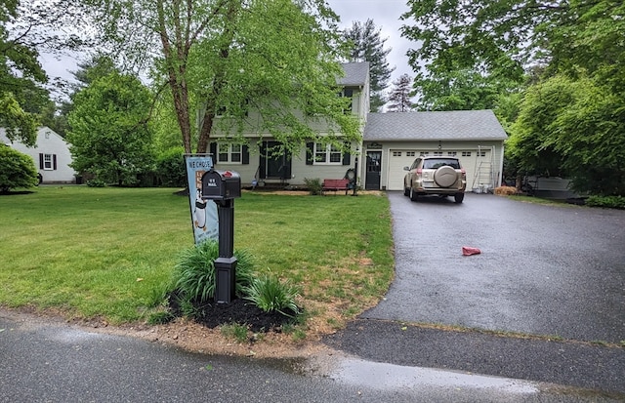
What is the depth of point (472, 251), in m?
5.91
